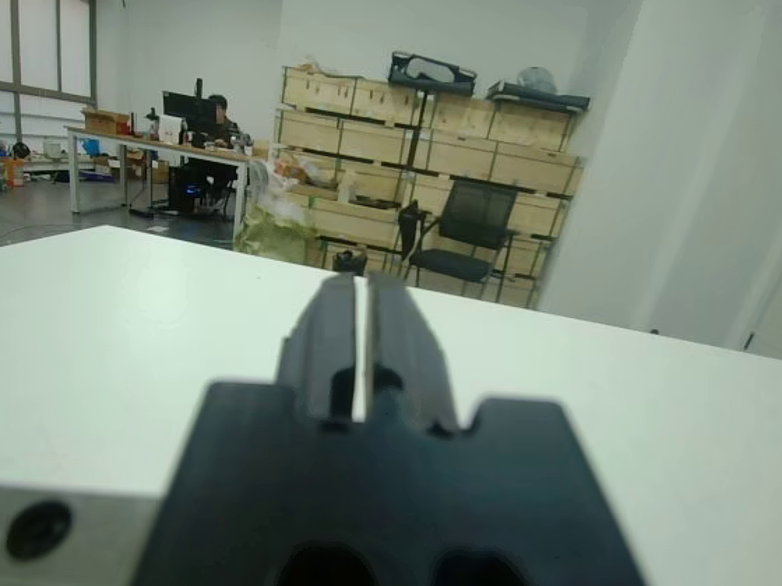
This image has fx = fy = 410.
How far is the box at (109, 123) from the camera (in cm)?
282.2
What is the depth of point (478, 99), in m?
2.37
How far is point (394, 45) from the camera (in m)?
2.69
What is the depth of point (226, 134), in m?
3.06
